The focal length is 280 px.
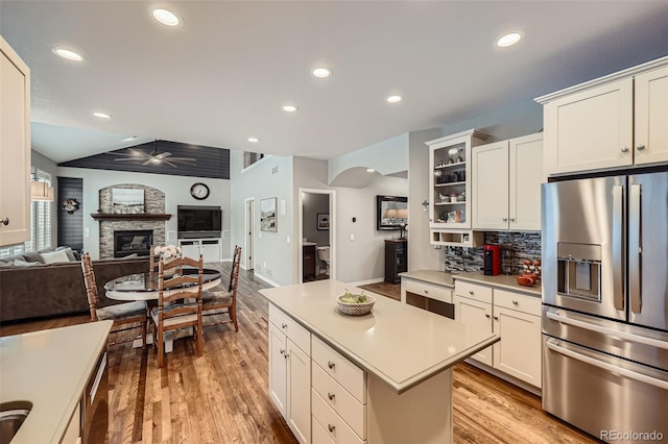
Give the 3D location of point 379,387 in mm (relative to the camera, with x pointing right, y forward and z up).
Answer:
(202, 1250, -738)

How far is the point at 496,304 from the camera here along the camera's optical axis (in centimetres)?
252

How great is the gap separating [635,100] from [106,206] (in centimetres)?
1057

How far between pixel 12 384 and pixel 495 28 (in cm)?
293

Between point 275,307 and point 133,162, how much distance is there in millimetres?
8726

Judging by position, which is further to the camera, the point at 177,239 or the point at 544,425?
the point at 177,239

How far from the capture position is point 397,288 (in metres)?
5.82

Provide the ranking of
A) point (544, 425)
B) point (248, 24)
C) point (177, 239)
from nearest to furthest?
point (248, 24) < point (544, 425) < point (177, 239)

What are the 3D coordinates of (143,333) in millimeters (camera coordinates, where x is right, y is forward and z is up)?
(-2145, 3156, -1252)

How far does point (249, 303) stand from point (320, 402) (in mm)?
3694

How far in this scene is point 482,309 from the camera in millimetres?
2623

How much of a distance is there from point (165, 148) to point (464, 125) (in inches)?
345

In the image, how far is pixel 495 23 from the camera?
170cm

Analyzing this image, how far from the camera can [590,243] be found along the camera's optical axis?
1864mm

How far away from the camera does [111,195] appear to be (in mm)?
8156

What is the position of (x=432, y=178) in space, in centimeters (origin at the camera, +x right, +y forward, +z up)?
(120, 340, 53)

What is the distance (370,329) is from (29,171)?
1.83 metres

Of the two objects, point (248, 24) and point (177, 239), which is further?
point (177, 239)

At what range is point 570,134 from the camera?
6.72ft

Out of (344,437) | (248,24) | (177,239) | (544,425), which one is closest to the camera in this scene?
(344,437)

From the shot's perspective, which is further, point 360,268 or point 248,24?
point 360,268

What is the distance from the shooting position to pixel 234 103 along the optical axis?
2.82 m

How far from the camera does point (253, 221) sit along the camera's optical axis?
25.7 ft
